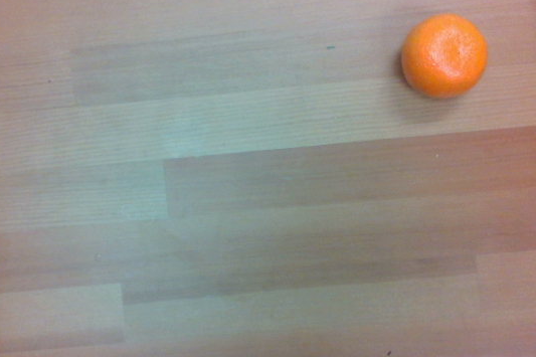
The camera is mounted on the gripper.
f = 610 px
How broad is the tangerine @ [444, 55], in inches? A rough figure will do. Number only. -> 2
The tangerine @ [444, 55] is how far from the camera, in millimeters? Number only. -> 389
